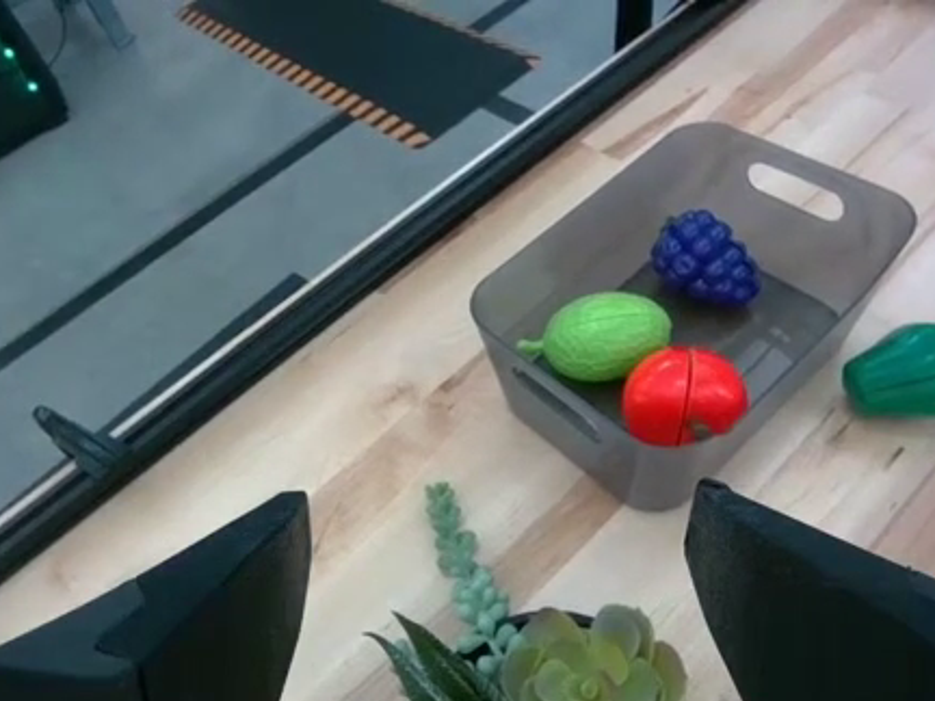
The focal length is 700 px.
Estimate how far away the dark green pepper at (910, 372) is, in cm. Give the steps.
Actual size ~ 4.5 cm
Opposite edges: (910, 325), (910, 416)
Size in pixels = 416 - 325 = 91 px
Depth = focal length * actual size / size in pixels = 700 * 4.5 / 91 = 34.6 cm
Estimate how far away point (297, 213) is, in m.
1.91
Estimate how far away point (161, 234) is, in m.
1.98
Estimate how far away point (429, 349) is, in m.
0.45
